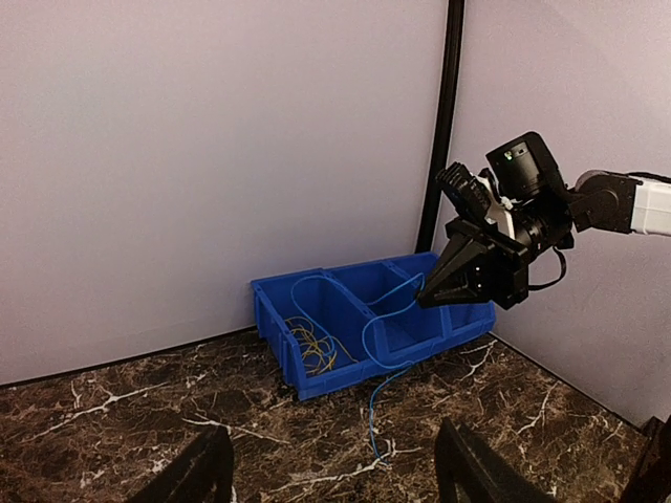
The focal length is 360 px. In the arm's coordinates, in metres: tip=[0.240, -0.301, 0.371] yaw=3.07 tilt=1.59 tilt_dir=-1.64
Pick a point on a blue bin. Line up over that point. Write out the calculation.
Blue bin: pixel (316, 383)
Where the gripper would land: below the image
Gap right in the image: about 0.005 m
Gap up in the image: about 0.337 m
Image right, in the arm's axes = (cos(yaw), sin(yaw)) = (cos(3.07), sin(3.07)) = (-0.997, 0.072)
Image up, in the arm's axes = (-sin(yaw), cos(yaw)) = (-0.072, -0.997)
Move = gap right * image right + gap up * image up = 0.005 * (-0.997, 0.072) + 0.337 * (-0.072, -0.997) = (-0.029, -0.336) m
New position = tip + move = (0.240, -0.301) + (-0.029, -0.336) = (0.211, -0.637) m
Distance to move = sqrt((-0.029)^2 + (-0.336)^2) = 0.337 m
Lined up already (within 0.02 m)? 0.337 >= 0.02, so no
